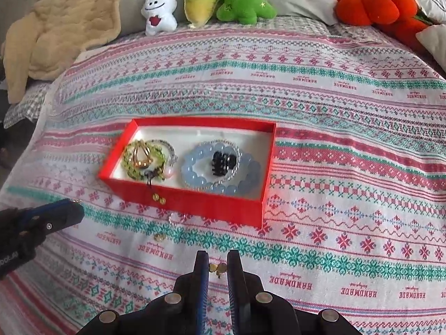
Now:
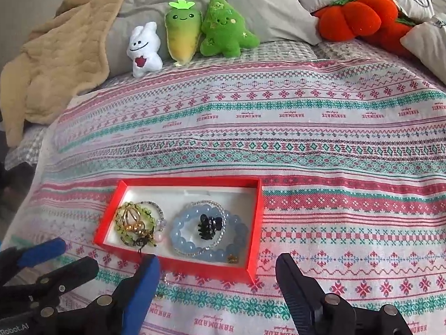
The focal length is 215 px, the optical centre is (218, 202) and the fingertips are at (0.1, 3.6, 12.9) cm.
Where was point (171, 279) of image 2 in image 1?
[175, 219]
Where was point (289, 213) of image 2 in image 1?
[298, 164]
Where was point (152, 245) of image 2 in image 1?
[160, 180]
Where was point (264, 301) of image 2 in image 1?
[272, 245]
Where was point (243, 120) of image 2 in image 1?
[257, 78]
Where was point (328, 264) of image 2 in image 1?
[335, 215]
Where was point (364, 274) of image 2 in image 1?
[368, 230]
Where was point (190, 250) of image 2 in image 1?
[201, 185]
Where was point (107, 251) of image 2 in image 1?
[109, 193]
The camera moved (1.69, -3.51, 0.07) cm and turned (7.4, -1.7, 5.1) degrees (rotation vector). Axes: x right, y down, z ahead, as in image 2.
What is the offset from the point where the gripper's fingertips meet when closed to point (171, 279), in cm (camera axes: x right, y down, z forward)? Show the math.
In image 1: (175, 219)
Lens distortion: too large to triangulate
Estimated depth ≈ 23.3 cm
Right of the camera ≈ -5.5 cm
Down from the camera ≈ 8.9 cm
From the fingertips = (right, down, depth) − fingertips = (-5.5, 8.9, 23.3) − (0.1, 3.6, 12.9) = (-5.6, 5.3, 10.4) cm
Between the fingers? no
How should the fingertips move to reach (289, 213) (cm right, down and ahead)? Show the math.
In image 1: (298, 164)
Lens distortion: too large to triangulate
Estimated depth ≈ 23.7 cm
Right of the camera ≈ 8.1 cm
Down from the camera ≈ 1.3 cm
From the fingertips = (right, down, depth) − fingertips = (8.1, 1.3, 23.7) − (0.1, 3.6, 12.9) = (8.0, -2.3, 10.8) cm
Between the fingers? no
